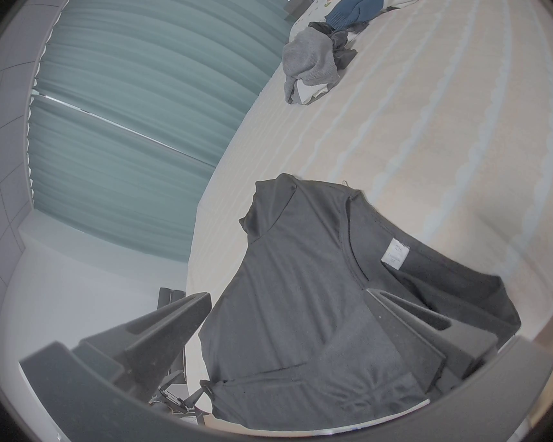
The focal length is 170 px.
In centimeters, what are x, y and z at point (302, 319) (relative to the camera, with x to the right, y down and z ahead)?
(3.5, 13.6, 21.0)

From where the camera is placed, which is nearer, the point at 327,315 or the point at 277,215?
the point at 327,315

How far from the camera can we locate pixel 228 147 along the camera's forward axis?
1.199 metres

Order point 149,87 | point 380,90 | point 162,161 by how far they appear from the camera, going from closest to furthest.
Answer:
point 380,90 → point 149,87 → point 162,161

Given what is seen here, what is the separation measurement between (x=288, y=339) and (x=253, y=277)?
15.2cm

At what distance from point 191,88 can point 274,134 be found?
1.221m

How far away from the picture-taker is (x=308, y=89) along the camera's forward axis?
1.107 ft

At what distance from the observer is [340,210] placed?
0.693 ft

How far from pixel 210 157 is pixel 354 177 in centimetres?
161.3

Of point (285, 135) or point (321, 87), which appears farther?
point (285, 135)

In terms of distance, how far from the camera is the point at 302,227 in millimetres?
268

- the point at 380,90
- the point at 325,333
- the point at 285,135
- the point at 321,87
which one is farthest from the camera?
the point at 285,135

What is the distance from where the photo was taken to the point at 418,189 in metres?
0.139

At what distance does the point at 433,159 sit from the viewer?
0.419 ft

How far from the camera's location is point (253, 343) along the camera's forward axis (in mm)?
274

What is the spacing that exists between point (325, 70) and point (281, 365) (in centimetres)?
55.9

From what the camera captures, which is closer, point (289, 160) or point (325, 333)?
point (325, 333)

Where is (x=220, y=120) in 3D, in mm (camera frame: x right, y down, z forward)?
(-515, -898, 1310)

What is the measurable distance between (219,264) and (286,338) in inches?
15.41

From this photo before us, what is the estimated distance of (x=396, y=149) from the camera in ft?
0.551

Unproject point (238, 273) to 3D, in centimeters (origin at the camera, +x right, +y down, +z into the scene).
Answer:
(-9.2, 12.9, 39.5)

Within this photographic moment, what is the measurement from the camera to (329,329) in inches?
6.80

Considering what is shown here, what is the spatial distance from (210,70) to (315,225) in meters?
1.575
